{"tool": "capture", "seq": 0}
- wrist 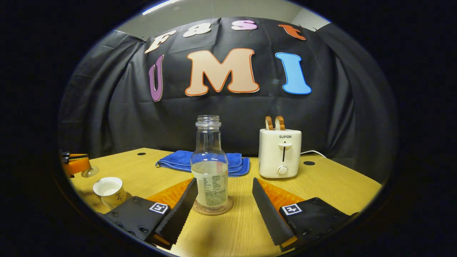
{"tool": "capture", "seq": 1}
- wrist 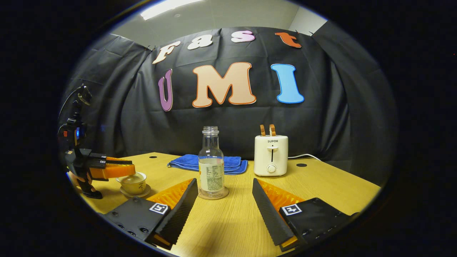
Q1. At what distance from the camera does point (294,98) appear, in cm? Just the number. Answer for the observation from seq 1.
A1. 52.8

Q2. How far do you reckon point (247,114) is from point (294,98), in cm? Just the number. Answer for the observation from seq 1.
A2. 28.7

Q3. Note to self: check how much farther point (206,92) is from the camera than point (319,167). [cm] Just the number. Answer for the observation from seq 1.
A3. 25.6

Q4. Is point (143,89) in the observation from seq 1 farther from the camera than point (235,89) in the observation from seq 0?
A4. Yes.

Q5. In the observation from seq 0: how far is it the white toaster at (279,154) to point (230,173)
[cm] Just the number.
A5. 16.9

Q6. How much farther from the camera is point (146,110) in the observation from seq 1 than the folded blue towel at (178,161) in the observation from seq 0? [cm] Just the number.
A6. 36.4

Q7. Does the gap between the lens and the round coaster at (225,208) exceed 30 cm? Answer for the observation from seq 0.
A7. No.

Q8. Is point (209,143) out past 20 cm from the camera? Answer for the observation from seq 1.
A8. Yes.

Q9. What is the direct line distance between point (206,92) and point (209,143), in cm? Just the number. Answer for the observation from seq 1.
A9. 47.2

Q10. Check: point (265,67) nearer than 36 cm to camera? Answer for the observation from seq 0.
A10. No.

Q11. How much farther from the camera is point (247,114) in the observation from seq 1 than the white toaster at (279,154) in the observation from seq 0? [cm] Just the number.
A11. 30.6

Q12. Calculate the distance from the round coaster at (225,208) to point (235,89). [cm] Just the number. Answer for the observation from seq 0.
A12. 50.5

